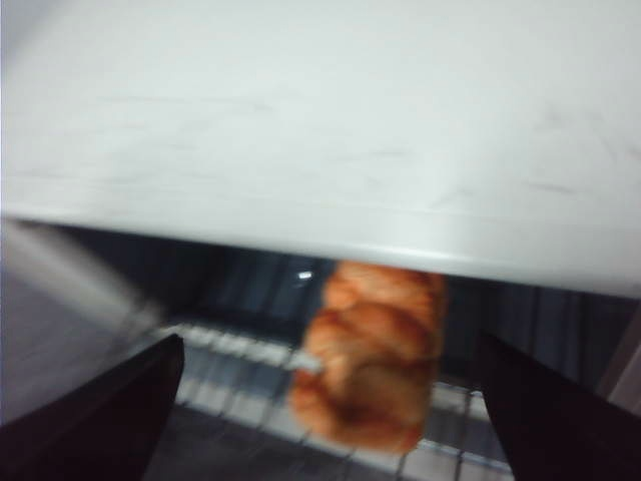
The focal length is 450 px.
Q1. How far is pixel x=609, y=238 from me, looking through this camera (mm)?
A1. 89 millimetres

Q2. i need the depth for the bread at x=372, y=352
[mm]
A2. 174 millimetres

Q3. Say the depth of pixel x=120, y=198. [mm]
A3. 144 millimetres

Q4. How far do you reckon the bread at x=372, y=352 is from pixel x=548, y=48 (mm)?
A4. 116 millimetres

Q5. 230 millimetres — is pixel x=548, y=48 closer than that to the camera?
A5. Yes

